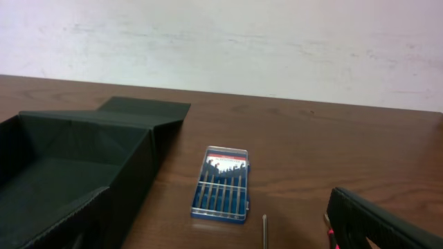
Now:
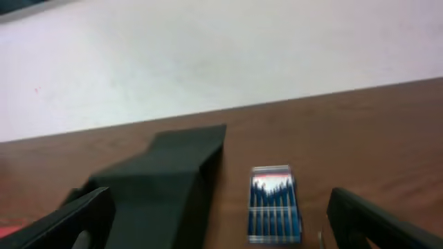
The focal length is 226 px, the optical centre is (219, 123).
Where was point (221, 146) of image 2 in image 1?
[181, 120]
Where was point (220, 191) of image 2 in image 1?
[170, 163]
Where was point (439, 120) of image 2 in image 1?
[381, 139]
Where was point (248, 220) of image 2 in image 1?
[195, 193]
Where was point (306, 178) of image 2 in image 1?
[260, 166]
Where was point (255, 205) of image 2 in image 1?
[205, 180]
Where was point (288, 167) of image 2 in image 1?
[246, 152]
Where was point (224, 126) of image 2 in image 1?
[188, 104]
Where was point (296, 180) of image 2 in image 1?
[250, 166]
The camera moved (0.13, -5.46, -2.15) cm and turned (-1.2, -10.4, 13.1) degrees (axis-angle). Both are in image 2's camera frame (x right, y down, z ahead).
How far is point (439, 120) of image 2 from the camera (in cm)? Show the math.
In image 1: (381, 139)
Lens distortion: small
Corrected for the turn = (381, 139) rotated by (1.2, 10.4, -13.1) degrees = (452, 88)
Shift in y = 88 - 120 = -32 px
Pixels from centre = 88 - 123 = -35 px
Depth = (focal length · move down - pixels from centre · move ahead) / shift = (226 · (-5.46) - (-35) · (-2.15)) / (-32) = (-1233.96 - 75.25) / (-32) = -1309.21 / (-32) = 40.9 cm
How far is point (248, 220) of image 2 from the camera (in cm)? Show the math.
In image 1: (195, 193)
Lens distortion: small
Corrected for the turn = (195, 193) rotated by (1.2, 10.4, -13.1) degrees = (252, 187)
Shift in y = 187 - 220 = -33 px
Pixels from centre = 187 - 123 = 64 px
Depth = (focal length · move down - pixels from centre · move ahead) / shift = (226 · (-5.46) - 64 · (-2.15)) / (-33) = (-1233.96 - (-137.6)) / (-33) = -1096.36 / (-33) = 33.2 cm
